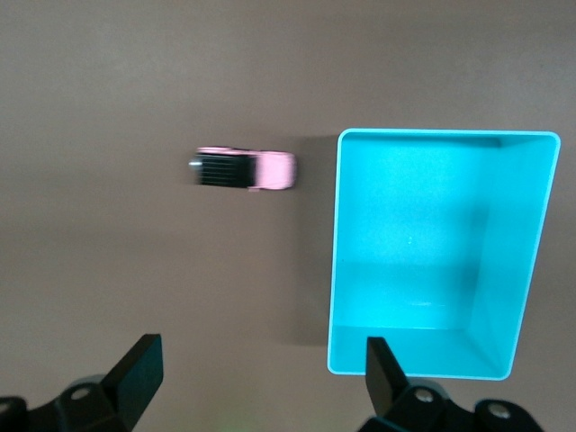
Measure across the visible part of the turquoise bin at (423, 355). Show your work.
Real size: about 24.9 cm
Edge pixels: (333, 248), (535, 258)
Size in the image = sqrt((535 - 333)^2 + (258 - 248)^2) = 202 px
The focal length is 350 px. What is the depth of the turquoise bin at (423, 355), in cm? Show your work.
Depth = focal length * real size / size in the image = 350 * 24.9 / 202 = 43.1 cm
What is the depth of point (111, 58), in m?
0.473
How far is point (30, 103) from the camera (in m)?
0.494
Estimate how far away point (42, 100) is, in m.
0.492
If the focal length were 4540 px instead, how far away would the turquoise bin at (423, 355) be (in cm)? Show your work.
Depth = focal length * real size / size in the image = 4540 * 24.9 / 202 = 559.6 cm
